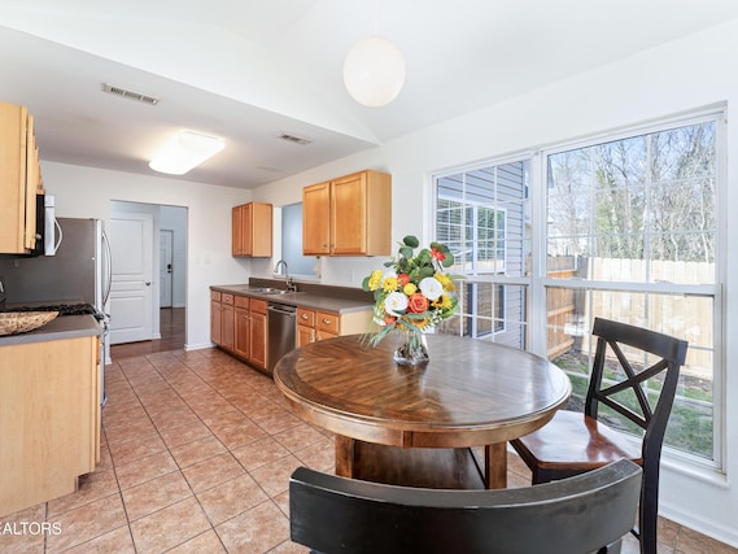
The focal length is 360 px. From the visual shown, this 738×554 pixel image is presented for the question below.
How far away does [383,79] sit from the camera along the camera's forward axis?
4.97 feet

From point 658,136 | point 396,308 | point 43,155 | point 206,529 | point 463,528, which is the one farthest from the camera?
point 43,155

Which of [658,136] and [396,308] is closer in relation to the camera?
[396,308]

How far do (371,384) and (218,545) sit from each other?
113 cm

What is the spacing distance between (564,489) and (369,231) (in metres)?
2.85

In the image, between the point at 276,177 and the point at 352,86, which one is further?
the point at 276,177

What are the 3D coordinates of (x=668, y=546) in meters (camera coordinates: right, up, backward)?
(1.39, -1.26, -1.69)

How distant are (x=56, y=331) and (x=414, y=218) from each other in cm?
257

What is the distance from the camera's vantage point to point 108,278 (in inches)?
149

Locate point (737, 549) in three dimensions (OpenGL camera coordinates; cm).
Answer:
(169, -125, -169)

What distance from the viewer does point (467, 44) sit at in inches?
86.3

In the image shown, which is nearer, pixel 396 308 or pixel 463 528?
pixel 463 528

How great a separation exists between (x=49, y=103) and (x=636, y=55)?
12.2ft

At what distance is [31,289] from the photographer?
3416mm

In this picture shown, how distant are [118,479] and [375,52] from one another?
266cm

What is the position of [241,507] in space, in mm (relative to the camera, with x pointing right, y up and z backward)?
(-669, -1211, -1846)

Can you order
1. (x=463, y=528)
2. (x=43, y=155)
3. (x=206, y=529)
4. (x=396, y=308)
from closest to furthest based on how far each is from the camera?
1. (x=463, y=528)
2. (x=396, y=308)
3. (x=206, y=529)
4. (x=43, y=155)

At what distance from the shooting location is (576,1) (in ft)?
5.96

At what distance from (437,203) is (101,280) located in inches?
143

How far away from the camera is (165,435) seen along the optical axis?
8.43 ft

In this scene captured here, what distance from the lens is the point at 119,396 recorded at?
3.25m

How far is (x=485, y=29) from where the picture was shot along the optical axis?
6.80 ft

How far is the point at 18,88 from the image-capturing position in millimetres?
2239
